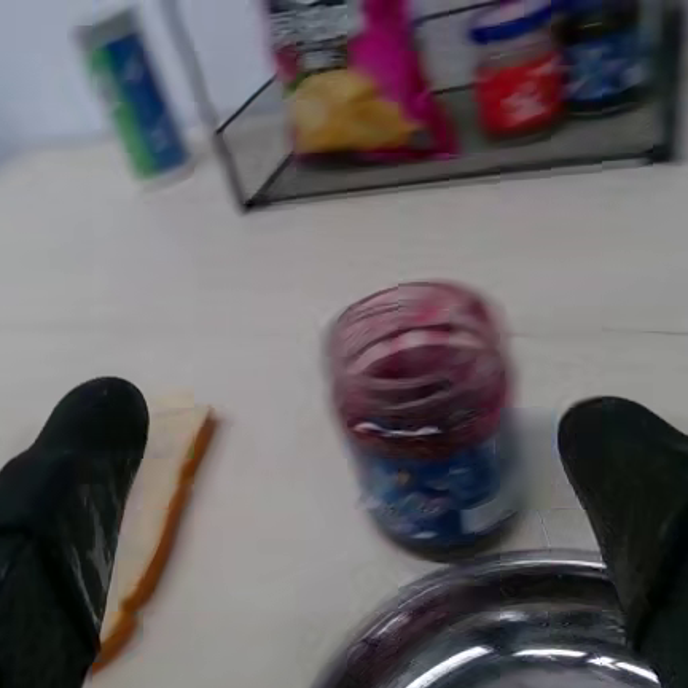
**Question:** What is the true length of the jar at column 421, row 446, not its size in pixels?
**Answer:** 9 centimetres

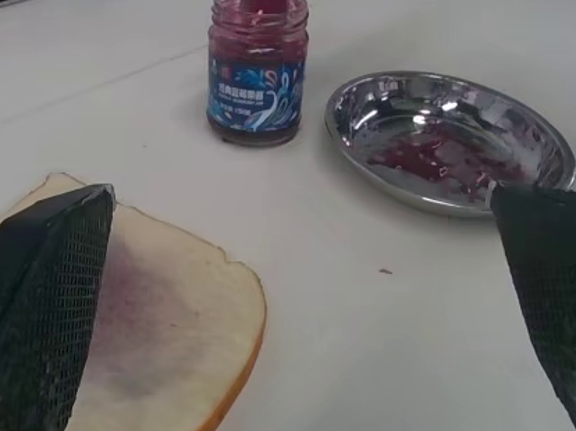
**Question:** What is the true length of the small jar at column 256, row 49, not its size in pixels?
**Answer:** 8 centimetres

